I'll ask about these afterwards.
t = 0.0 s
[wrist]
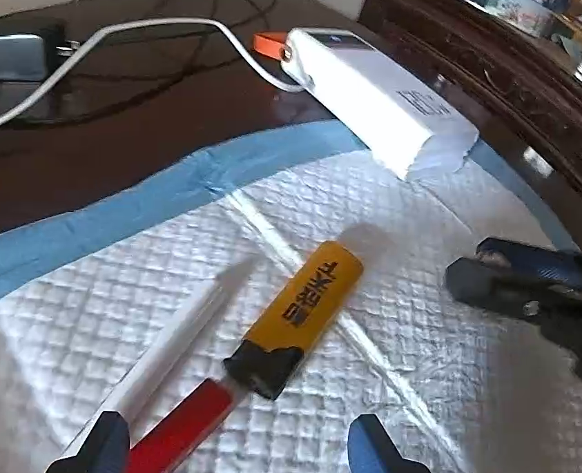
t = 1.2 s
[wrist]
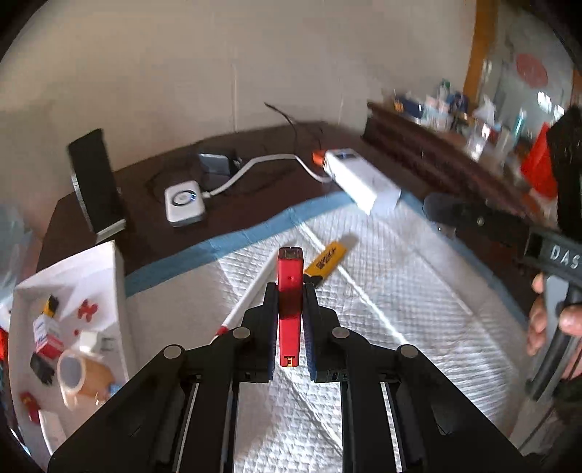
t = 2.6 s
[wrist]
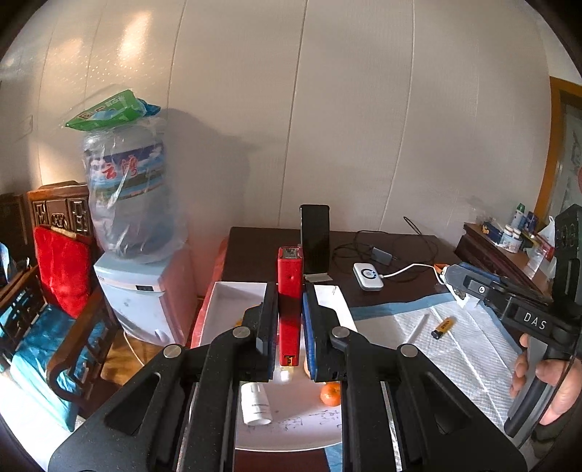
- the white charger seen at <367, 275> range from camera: 531mm.
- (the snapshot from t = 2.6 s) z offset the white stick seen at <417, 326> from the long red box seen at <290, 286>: 295mm.
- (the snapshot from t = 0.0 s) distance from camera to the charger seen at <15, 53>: 244mm.
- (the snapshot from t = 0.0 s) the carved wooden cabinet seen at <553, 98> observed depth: 543mm.
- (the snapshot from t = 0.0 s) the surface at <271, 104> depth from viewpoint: 292mm.
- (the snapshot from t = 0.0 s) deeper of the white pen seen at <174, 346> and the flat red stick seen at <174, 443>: The white pen.
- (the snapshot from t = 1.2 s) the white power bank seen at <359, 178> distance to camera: 343mm.
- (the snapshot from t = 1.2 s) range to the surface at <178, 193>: 333mm.
